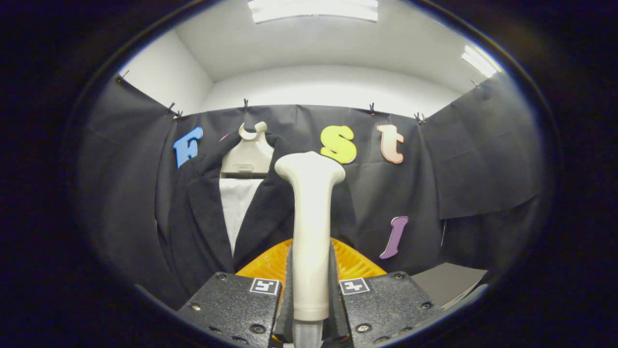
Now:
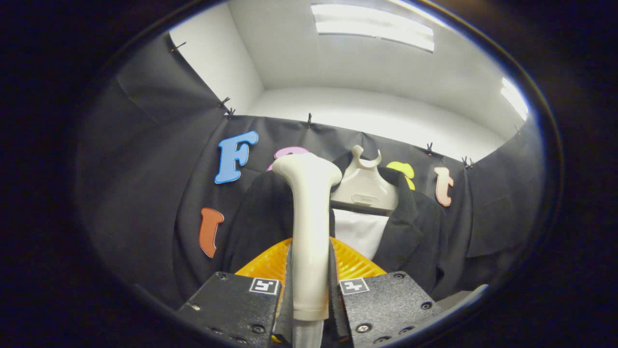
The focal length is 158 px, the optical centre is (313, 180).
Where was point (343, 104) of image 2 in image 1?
[284, 81]
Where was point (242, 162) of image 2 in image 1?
[193, 157]
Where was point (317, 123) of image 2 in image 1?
[253, 106]
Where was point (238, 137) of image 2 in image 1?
[187, 135]
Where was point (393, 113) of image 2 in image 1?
[335, 81]
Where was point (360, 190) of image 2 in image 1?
[242, 160]
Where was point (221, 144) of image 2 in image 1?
[175, 145]
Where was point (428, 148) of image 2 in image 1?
[371, 108]
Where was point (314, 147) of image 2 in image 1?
hidden
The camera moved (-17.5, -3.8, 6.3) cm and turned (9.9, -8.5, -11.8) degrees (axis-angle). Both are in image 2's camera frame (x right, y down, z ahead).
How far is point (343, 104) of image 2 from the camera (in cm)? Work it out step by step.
In image 1: (284, 81)
Lens distortion: too large to triangulate
Depth by eye ≈ 140.2 cm
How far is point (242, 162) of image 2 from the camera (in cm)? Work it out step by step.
In image 1: (193, 157)
Lens distortion: too large to triangulate
Depth by eye ≈ 78.0 cm
